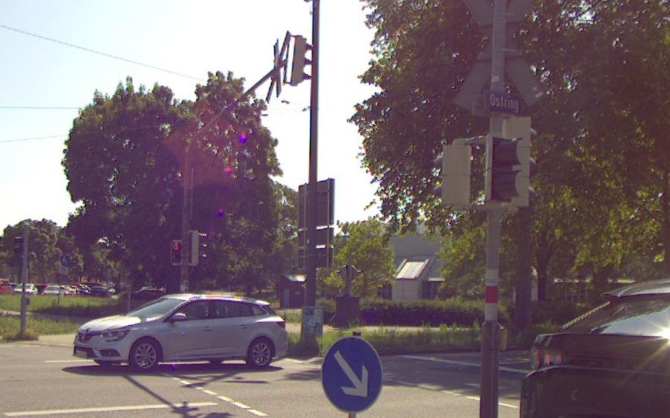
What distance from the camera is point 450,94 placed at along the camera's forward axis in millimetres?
8100

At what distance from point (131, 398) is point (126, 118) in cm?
3365

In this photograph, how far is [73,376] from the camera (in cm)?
1198

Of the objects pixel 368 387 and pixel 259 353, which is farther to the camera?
pixel 259 353

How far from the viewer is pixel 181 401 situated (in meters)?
9.67

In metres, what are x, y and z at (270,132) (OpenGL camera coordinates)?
(-3.85, 4.26, -47.15)

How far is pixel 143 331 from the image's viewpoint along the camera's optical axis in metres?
14.5

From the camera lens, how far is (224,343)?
622 inches

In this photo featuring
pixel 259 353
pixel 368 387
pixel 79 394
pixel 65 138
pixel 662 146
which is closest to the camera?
pixel 368 387

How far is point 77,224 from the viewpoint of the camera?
131 feet

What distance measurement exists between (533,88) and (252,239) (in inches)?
1552

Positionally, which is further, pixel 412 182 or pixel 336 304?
pixel 336 304

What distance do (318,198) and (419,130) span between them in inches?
176

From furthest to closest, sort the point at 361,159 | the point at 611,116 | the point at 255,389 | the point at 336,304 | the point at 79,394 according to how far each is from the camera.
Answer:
the point at 336,304
the point at 361,159
the point at 611,116
the point at 255,389
the point at 79,394

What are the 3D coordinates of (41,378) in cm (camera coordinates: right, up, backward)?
(-444, -245, -1152)

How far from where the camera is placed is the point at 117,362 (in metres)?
14.6

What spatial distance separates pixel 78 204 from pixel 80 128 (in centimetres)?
411

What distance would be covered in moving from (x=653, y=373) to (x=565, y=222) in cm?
3500

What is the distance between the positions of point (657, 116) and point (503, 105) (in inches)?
805

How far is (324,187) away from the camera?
24.6 metres

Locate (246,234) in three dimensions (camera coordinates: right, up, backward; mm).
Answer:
(-4801, -1275, -43244)

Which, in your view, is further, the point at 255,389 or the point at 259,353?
the point at 259,353

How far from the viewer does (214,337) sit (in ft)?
51.2
